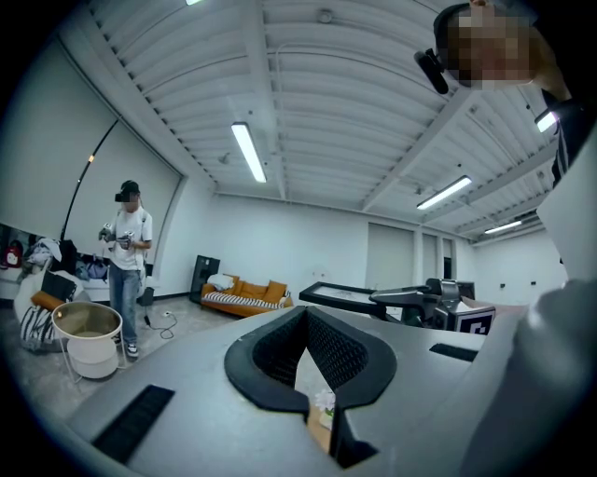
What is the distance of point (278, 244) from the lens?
314.1 centimetres

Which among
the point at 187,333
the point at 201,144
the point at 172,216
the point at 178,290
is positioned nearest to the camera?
the point at 187,333

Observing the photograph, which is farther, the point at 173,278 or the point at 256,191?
the point at 256,191

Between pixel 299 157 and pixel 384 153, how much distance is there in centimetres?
130.8

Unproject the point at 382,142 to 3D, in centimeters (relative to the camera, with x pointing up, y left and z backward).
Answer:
(128.5, -107.4, -151.6)

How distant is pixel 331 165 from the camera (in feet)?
7.178

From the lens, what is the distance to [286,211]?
3306 millimetres

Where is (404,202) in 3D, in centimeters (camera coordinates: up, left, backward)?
(80.5, -230.0, -273.1)

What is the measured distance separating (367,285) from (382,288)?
0.429 m

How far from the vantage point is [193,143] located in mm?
1861

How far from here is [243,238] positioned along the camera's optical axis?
3152 mm

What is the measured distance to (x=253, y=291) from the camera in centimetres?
270.7

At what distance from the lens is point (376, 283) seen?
3061 millimetres

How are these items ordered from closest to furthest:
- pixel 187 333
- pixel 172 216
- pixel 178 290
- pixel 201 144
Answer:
pixel 187 333 → pixel 201 144 → pixel 172 216 → pixel 178 290

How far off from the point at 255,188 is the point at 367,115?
2797 millimetres

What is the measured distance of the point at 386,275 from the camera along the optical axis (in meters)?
3.116

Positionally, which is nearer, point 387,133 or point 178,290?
point 387,133

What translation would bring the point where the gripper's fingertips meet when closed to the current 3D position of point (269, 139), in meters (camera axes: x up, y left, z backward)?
(1.354, 0.440, -1.496)

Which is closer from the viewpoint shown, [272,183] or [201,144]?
[201,144]

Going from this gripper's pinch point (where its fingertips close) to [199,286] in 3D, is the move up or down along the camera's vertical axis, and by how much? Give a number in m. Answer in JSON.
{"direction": "down", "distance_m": 0.967}

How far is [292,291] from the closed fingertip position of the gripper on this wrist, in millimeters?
3033

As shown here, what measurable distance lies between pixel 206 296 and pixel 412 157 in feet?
12.960

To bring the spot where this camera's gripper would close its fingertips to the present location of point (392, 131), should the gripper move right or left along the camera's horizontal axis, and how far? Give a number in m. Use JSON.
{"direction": "right", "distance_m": 1.106}

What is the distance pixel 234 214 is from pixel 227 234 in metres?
0.517

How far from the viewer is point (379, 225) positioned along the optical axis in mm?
3365

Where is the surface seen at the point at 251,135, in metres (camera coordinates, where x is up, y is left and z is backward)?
(1.207, 0.593, -1.389)

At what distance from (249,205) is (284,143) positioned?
188.4 centimetres
